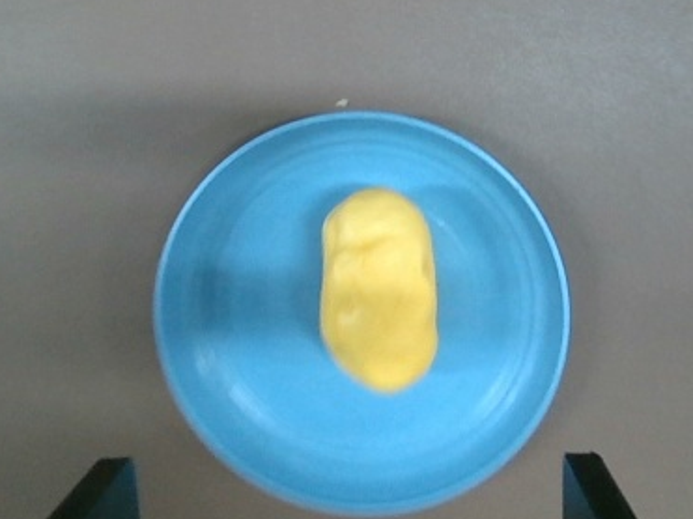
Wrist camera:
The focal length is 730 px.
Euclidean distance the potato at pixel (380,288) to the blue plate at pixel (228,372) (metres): 0.10
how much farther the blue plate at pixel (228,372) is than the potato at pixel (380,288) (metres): 0.06
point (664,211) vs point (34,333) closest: point (664,211)
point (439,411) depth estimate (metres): 0.37
